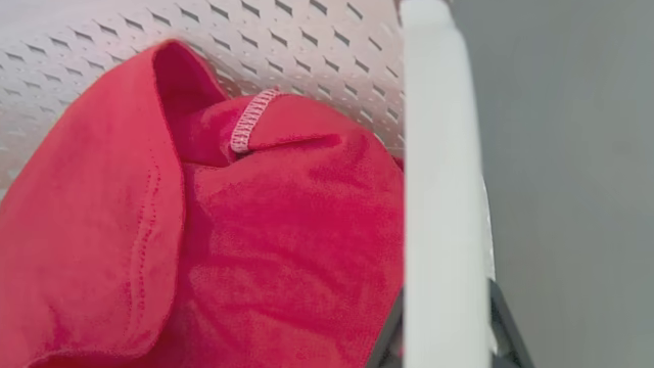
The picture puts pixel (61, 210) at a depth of 18.9 cm.
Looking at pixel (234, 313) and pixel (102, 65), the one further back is pixel (102, 65).
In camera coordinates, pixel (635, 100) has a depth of 19.1 cm.
